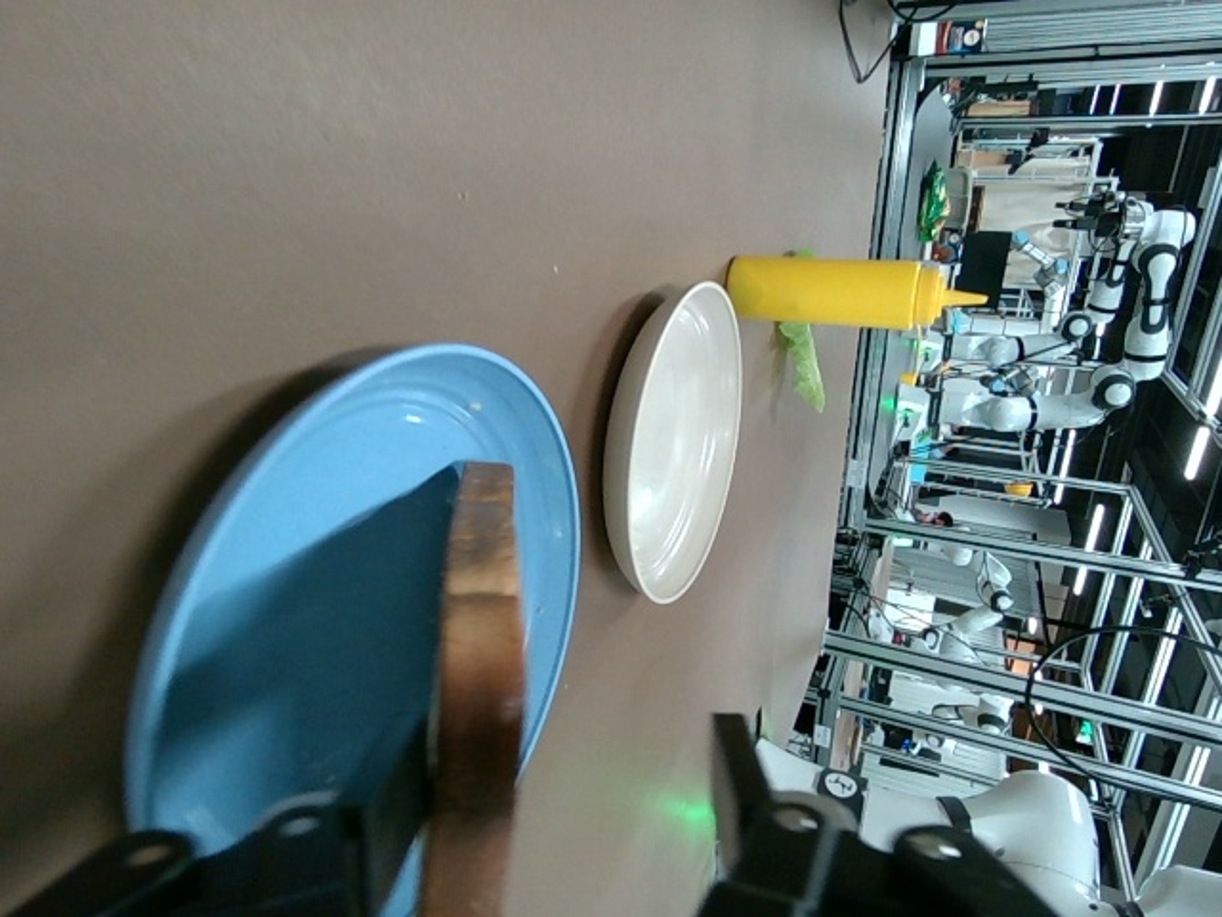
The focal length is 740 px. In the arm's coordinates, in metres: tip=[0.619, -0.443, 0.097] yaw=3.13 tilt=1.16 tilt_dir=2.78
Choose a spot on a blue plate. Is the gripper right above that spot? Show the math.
Blue plate: at (291, 644)
Going straight down, the gripper lands at: (255, 639)
Offset right in the image ≈ 0.010 m
Offset up in the image ≈ -0.009 m
Image right, in the arm's axes = (cos(yaw), sin(yaw)) = (cos(3.13), sin(3.13)) = (-1.000, 0.012)
Image up, in the arm's axes = (-sin(yaw), cos(yaw)) = (-0.012, -1.000)
Move = offset right * image right + offset up * image up = 0.010 * (-1.000, 0.012) + (-0.009) * (-0.012, -1.000) = (-0.010, 0.009) m
New position = tip + move = (0.619, -0.443) + (-0.010, 0.009) = (0.609, -0.434) m
Distance to move = sqrt((-0.010)^2 + 0.009^2) = 0.013 m
Lined up (within 0.02 m)? 0.013 < 0.02, so yes
